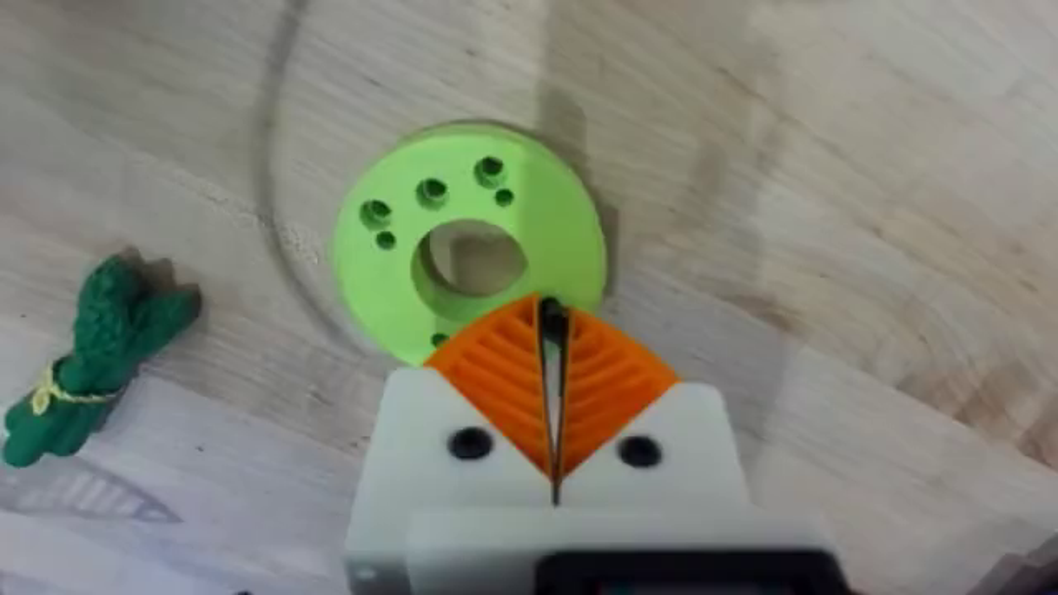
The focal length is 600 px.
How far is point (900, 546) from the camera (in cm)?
28.0
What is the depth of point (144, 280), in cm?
22.1
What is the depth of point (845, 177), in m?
0.201
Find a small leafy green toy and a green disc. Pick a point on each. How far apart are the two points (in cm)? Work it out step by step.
Small leafy green toy: at (134, 316), depth ≈ 20.9 cm
Green disc: at (468, 172), depth ≈ 18.7 cm
Offset across the image ≈ 12.7 cm
Depth offset = 20.9 - 18.7 = 2.2 cm
Straight-line distance = sqrt(offset across the image^2 + depth offset^2) = sqrt(12.7^2 + 2.2^2) = 12.9 cm
